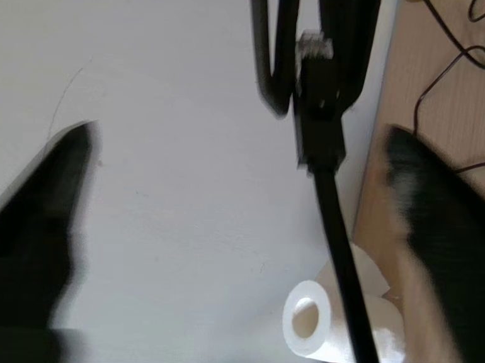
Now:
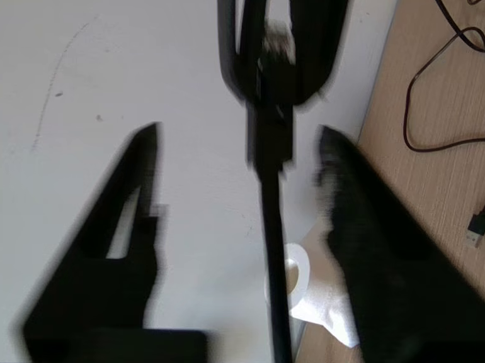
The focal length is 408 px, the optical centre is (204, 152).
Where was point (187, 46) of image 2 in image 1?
[186, 81]
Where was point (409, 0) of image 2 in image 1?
[406, 18]
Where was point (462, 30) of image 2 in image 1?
[466, 49]
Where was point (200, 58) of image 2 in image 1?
[200, 92]
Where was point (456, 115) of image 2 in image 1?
[468, 136]
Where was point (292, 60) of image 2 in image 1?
moved
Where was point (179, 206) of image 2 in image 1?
[189, 247]
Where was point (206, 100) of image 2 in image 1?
[209, 135]
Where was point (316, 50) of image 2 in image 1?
moved
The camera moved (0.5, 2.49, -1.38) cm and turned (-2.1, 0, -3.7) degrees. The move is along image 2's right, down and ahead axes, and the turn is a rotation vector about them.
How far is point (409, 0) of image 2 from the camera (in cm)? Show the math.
Match in image 1: (406, 18)
Lens distortion: small
Without the rotation = (406, 18) rotated by (2.1, 0, 3.7) degrees = (417, 15)
Parallax in y = 15 - 0 = 15 px
Pixels from centre = 15 - 152 = -137 px
Depth = (focal length * move down - pixels from centre * move ahead) / parallax = (408 * 2.49 - (-137) * (-1.38)) / 15 = (1015.92 - 189.06) / 15 = 826.86 / 15 = 55.1 cm
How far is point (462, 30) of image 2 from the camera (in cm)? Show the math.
Match in image 1: (466, 49)
Lens distortion: small
Without the rotation = (466, 49) rotated by (2.1, 0, 3.7) degrees = (475, 50)
Parallax in y = 50 - 30 = 20 px
Pixels from centre = 50 - 152 = -102 px
Depth = (focal length * move down - pixels from centre * move ahead) / parallax = (408 * 2.49 - (-102) * (-1.38)) / 20 = (1015.92 - 140.76) / 20 = 875.16 / 20 = 43.8 cm
